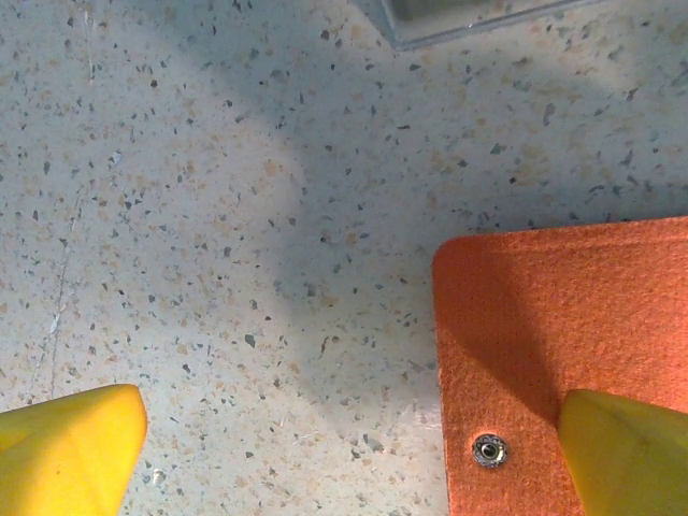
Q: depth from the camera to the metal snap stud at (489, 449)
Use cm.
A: 10.1
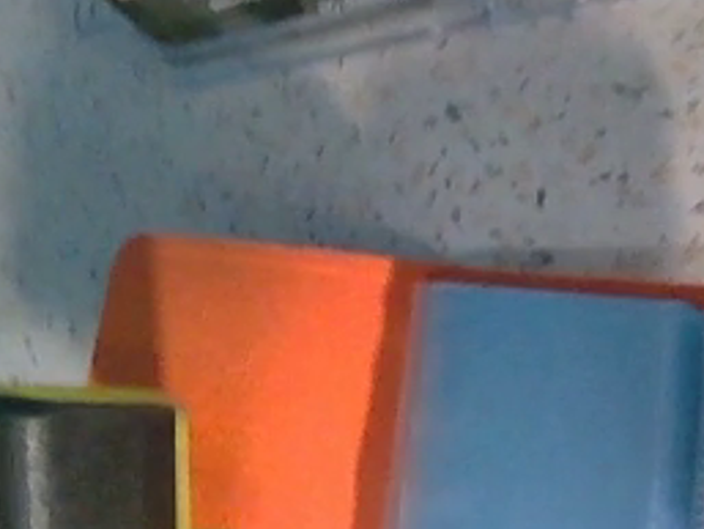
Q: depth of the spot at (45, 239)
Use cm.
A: 31.1
